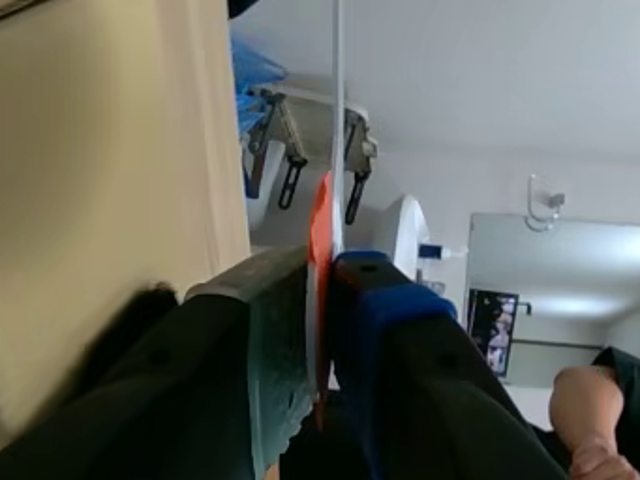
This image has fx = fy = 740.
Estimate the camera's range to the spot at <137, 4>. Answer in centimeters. 19.7 centimetres
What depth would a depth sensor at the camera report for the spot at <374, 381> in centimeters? 10.3 centimetres
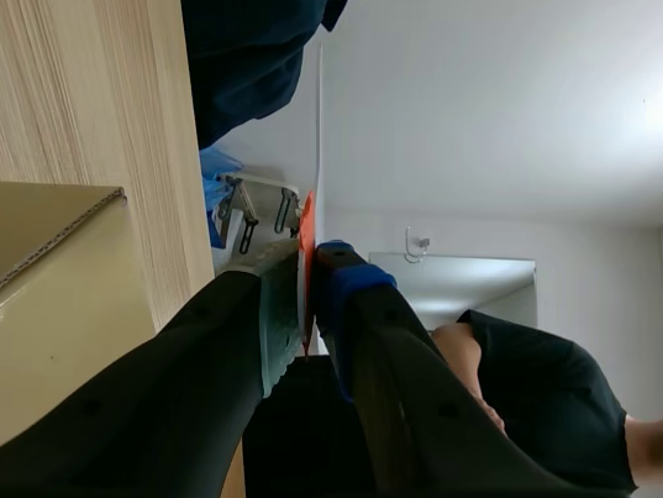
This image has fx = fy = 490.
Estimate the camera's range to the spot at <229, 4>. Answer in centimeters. 48.1 centimetres
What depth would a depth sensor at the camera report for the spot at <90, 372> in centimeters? 15.1 centimetres
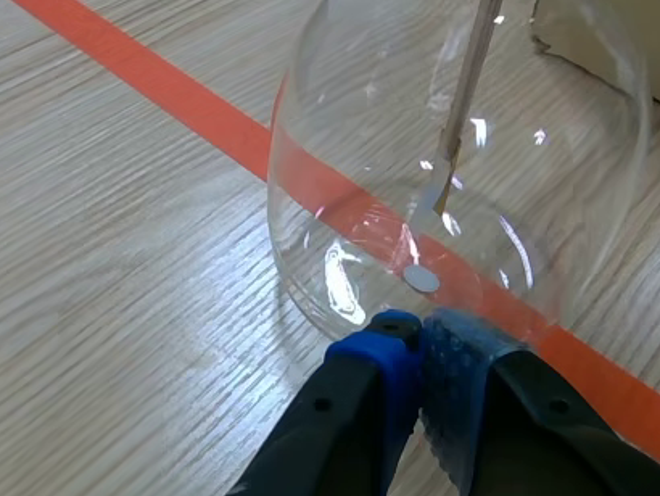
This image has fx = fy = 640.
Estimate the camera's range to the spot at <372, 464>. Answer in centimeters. 10.5 centimetres
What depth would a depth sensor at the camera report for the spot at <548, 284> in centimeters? 19.4 centimetres
